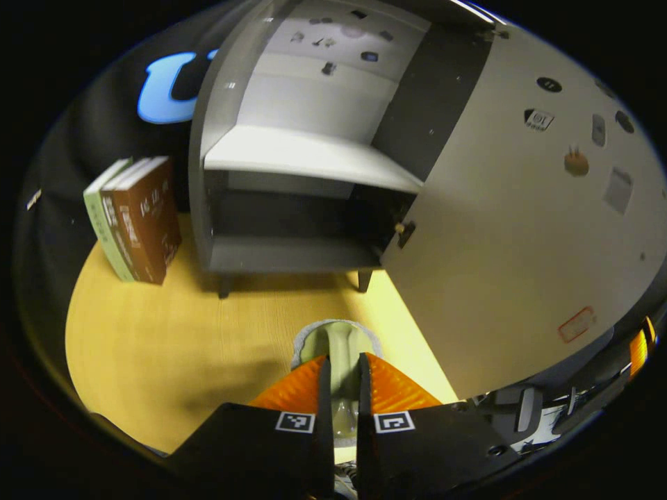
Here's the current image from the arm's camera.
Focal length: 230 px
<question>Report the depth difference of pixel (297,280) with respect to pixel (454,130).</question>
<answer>About 228 mm.</answer>
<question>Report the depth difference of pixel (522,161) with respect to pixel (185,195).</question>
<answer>About -368 mm.</answer>
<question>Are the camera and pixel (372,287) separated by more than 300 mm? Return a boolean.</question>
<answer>True</answer>
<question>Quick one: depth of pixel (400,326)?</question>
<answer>About 454 mm.</answer>
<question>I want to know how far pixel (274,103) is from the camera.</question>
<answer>About 399 mm.</answer>
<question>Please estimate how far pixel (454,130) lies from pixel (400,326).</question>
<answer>About 449 mm.</answer>
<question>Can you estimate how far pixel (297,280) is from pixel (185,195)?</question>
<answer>About 445 mm.</answer>
